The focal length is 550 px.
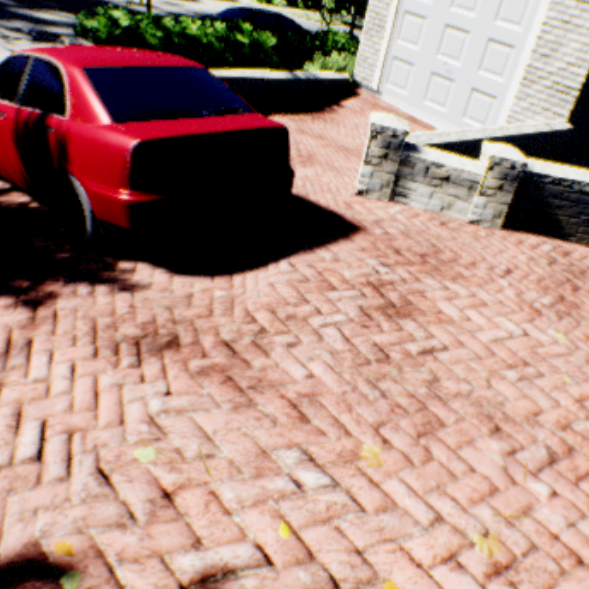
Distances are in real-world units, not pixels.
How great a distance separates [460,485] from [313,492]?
0.88 metres

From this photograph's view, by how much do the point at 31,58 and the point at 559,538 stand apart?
5933 millimetres

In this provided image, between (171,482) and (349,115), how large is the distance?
10.0 metres

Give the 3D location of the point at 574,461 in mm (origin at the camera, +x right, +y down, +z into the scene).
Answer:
(1817, 1078, 3435)

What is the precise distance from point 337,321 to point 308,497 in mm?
1610

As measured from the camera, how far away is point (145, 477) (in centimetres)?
295

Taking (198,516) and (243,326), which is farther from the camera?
(243,326)

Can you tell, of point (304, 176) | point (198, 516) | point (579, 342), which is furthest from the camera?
point (304, 176)

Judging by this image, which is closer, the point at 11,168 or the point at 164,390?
the point at 164,390

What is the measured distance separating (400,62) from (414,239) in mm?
7388

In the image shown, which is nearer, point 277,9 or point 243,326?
point 243,326

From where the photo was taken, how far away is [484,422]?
361 centimetres

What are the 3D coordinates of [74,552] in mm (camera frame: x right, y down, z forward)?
(-965, 1141, 2586)

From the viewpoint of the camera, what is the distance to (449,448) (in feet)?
11.1

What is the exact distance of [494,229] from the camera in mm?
6260

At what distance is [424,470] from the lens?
3.22 m

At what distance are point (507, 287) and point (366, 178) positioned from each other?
2.13 meters

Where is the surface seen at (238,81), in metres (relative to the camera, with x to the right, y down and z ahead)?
(-1.05, -4.12, 10.45)

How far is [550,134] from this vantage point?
870cm

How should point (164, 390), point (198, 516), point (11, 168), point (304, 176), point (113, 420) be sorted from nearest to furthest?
point (198, 516) < point (113, 420) < point (164, 390) < point (11, 168) < point (304, 176)

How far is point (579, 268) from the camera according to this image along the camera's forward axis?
18.9 ft

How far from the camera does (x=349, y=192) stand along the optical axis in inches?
258

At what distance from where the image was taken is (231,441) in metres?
3.21
